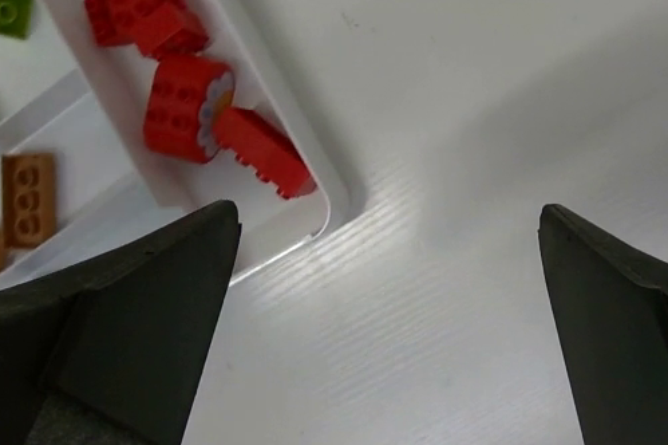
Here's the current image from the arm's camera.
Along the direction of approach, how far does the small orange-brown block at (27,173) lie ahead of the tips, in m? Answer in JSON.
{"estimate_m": 0.127}
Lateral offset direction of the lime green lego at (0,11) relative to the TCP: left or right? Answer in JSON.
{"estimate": "left"}
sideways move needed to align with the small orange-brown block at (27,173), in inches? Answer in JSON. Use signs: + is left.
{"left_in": 9.7}
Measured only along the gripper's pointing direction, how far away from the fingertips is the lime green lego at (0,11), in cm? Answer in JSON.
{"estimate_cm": 20.2}
